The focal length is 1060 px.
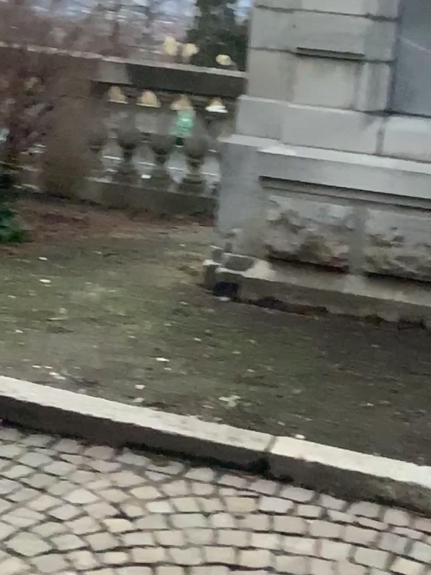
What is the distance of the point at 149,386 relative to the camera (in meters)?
3.95

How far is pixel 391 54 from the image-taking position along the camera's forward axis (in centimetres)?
491

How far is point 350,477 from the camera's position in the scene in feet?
11.1

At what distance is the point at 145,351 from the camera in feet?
14.1

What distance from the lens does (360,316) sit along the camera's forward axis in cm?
492

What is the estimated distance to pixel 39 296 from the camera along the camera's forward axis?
4.80m

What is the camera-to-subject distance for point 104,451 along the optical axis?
3.54m

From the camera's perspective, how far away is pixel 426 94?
16.1 ft
